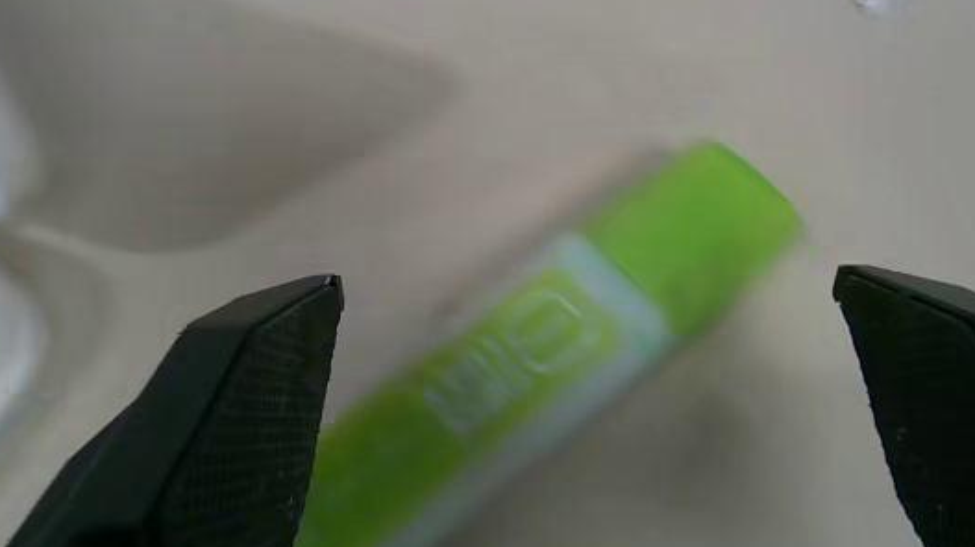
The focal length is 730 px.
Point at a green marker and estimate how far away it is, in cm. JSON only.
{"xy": [622, 287], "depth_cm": 13.3}
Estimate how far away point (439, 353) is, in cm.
12.8
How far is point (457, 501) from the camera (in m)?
0.114
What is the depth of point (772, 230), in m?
0.143
